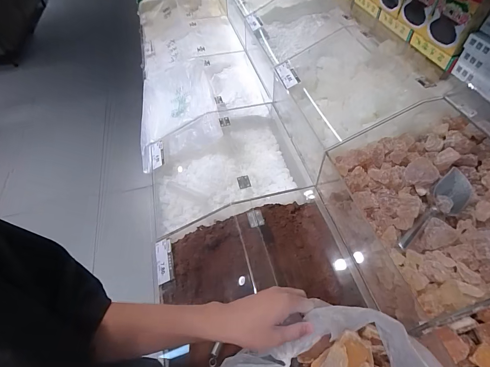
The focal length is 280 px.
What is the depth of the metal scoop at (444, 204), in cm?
49.4
